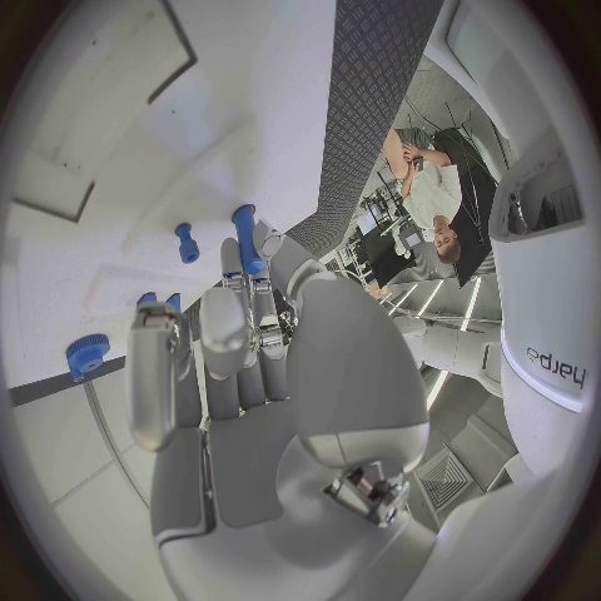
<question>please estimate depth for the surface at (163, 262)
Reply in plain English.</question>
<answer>12 cm from the camera.</answer>
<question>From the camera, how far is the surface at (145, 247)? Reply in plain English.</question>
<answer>9 cm or so.</answer>
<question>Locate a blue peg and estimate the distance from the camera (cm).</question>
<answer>(247, 239), 12 cm</answer>
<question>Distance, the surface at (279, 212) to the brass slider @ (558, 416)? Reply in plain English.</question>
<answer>There isn't a brass slider in this view.</answer>
